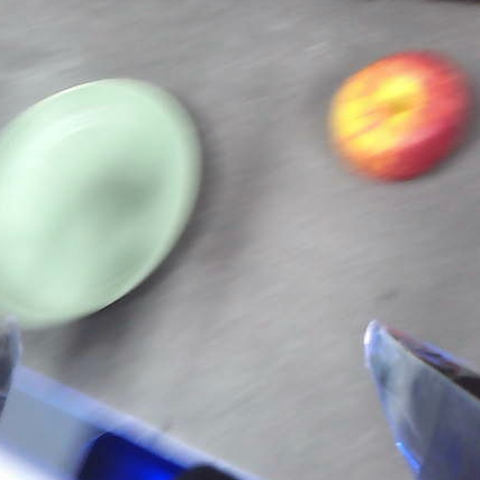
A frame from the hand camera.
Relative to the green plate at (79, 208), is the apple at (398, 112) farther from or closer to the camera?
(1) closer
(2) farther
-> (1)
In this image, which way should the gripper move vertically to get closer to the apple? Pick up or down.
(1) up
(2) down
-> (1)
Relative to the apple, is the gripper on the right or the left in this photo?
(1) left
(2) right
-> (1)
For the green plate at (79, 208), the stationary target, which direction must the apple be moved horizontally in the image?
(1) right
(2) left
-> (2)
